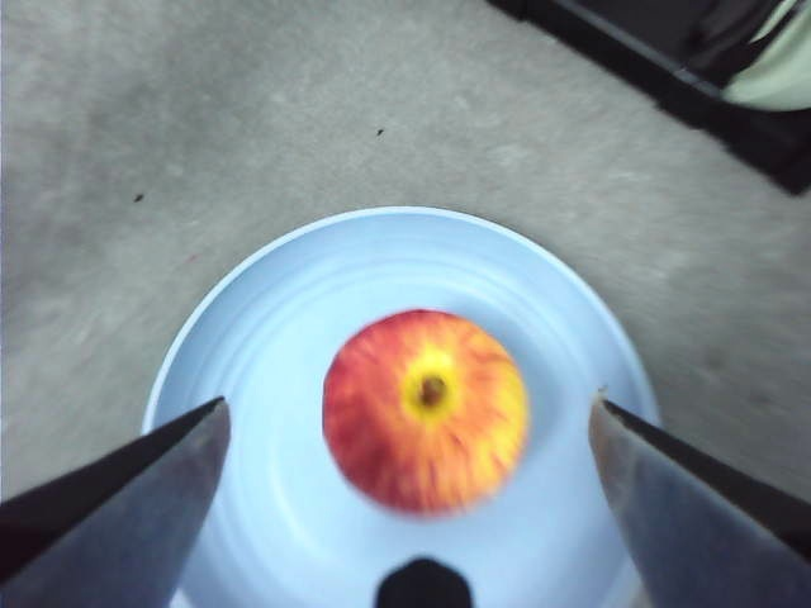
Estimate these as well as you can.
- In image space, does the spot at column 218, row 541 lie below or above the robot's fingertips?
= below
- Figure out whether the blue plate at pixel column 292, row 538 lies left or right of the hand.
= left
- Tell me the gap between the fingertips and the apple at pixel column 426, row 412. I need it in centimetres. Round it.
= 5
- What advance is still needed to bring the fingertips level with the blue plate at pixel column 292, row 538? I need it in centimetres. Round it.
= 7
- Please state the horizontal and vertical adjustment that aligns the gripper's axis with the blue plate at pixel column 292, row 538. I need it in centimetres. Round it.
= left 5; down 10
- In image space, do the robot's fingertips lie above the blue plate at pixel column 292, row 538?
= yes
